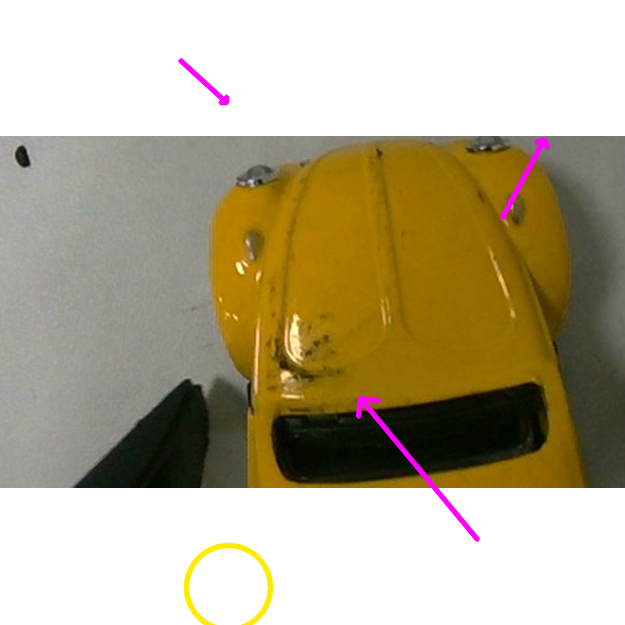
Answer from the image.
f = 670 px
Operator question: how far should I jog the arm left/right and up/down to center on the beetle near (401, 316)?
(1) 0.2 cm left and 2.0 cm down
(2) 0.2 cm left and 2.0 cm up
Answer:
(2)
